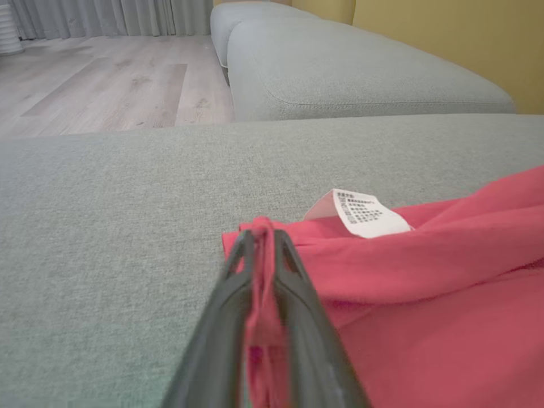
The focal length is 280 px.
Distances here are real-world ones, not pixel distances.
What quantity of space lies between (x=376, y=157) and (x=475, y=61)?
0.749 meters

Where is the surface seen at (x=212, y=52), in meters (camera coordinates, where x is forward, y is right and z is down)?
(2.347, -0.500, -1.268)

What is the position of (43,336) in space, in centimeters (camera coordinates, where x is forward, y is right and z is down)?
(11.5, -10.3, 6.0)

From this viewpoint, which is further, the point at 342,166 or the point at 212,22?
the point at 212,22

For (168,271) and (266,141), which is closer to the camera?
(168,271)

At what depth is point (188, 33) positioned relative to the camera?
3020 mm

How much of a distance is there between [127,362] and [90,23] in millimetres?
3785

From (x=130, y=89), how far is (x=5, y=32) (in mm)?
1663

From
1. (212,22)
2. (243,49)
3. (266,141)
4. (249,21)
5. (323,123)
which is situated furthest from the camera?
(212,22)

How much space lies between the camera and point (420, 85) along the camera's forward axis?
0.552 meters

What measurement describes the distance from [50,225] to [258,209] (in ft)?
0.440

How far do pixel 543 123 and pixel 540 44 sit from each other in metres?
0.412

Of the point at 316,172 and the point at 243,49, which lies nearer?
the point at 316,172

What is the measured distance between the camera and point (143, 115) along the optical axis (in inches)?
49.73

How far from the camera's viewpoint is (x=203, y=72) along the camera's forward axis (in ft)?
6.052

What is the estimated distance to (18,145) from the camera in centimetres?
27.8

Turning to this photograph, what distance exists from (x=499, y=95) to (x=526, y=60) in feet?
0.450

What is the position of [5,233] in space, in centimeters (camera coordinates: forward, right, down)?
(16.5, -17.0, 1.8)

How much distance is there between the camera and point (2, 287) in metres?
0.134

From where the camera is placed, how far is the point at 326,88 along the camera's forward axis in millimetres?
522

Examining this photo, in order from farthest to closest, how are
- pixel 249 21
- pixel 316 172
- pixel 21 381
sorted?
pixel 249 21 > pixel 316 172 > pixel 21 381

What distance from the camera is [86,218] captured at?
0.574 feet

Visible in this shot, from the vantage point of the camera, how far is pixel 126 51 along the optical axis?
91.29 inches
